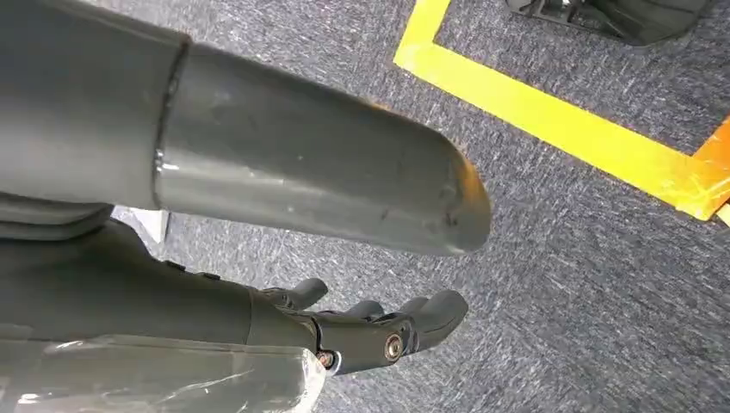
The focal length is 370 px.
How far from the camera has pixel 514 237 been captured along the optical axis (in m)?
0.575

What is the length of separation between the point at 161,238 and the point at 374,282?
2.744ft

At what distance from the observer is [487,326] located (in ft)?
2.049

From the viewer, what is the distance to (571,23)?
473mm

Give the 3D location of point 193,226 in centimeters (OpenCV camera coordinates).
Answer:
(-51.1, 5.2, 110.2)

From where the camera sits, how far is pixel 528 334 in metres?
0.585

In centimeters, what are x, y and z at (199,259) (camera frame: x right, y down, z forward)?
(-49.5, 14.9, 110.7)

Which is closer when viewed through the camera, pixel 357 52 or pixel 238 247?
pixel 357 52

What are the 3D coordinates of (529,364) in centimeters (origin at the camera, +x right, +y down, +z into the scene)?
(26.4, 24.9, 59.3)

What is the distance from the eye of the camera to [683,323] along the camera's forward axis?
1.538ft

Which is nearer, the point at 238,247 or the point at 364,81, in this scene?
the point at 364,81

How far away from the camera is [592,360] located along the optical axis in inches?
21.12

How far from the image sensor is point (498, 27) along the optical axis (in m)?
0.537

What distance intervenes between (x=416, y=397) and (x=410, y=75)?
0.612 meters

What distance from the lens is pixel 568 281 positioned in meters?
0.538

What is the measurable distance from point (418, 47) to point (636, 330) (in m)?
0.527

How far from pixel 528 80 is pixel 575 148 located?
11.7 centimetres

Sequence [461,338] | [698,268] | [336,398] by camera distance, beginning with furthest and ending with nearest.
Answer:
[336,398], [461,338], [698,268]

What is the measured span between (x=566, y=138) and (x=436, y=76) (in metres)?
0.223

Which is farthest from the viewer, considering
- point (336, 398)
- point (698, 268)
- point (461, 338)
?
point (336, 398)

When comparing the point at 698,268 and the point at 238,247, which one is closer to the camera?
the point at 698,268

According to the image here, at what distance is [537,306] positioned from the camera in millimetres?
571

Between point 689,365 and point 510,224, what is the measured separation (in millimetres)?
279
